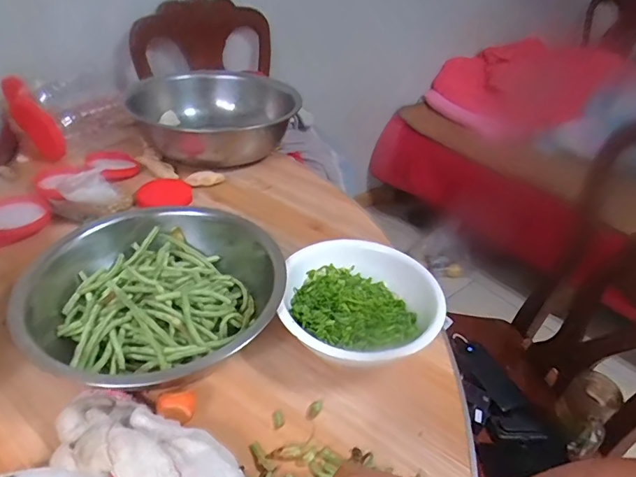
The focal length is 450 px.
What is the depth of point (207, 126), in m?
0.828
